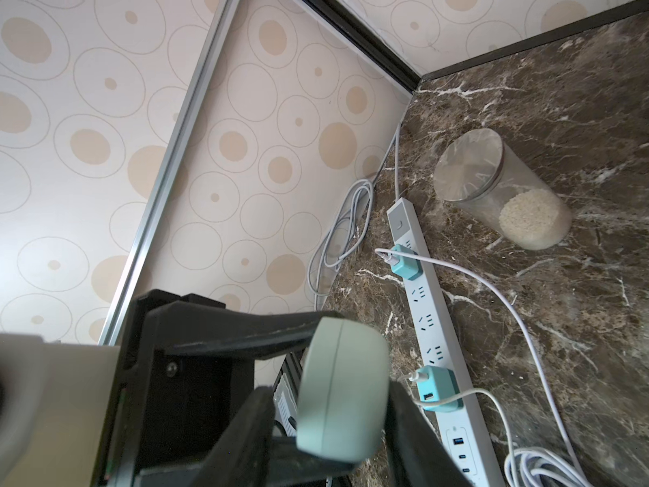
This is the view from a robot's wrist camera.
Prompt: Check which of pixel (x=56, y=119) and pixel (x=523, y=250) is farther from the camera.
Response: pixel (x=56, y=119)

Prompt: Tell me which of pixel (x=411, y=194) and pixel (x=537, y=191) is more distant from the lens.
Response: pixel (x=411, y=194)

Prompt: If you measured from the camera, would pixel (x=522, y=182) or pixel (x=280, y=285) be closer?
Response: pixel (x=522, y=182)

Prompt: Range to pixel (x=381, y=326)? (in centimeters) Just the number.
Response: 50.1

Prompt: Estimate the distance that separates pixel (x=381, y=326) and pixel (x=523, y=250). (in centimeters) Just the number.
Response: 25.7

